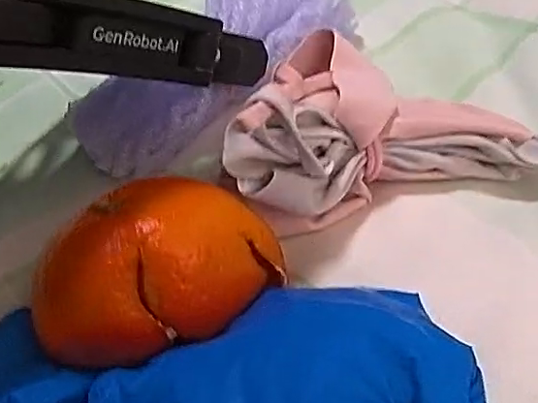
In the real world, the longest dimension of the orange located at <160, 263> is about 6 centimeters.
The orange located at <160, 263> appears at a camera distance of 14 centimeters.
